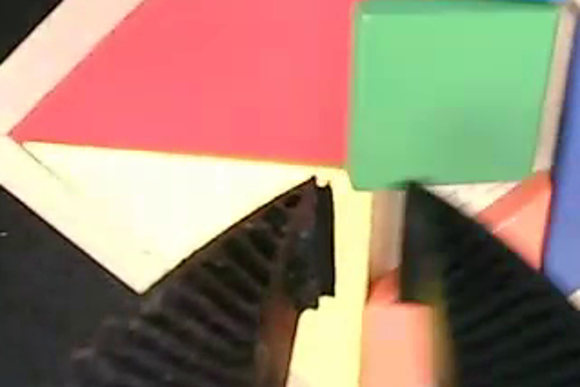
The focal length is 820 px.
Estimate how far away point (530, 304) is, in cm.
10.4
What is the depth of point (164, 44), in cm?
15.4
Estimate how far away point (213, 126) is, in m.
0.162
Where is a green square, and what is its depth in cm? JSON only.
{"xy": [451, 89], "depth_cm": 14.9}
